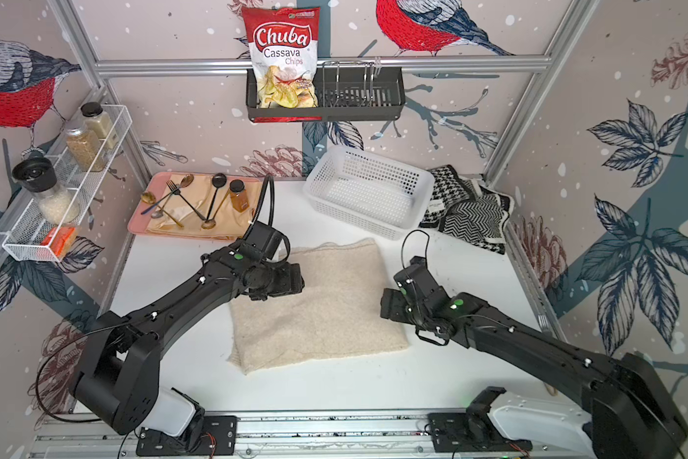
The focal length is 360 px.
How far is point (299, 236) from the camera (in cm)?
108.1
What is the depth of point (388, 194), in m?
1.18
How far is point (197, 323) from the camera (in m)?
0.55
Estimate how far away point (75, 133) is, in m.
0.74
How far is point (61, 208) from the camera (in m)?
0.69
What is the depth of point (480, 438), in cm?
65.4
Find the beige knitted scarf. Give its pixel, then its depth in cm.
(336, 312), 89.9 cm
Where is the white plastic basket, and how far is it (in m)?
(368, 194), 1.189 m
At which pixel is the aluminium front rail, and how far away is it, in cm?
(113, 433), 43.0 cm
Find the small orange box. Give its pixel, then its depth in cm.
(58, 239), 66.7 cm
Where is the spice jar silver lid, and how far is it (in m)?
(85, 146), 0.763 m
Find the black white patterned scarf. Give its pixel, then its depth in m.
(460, 206), 1.046 m
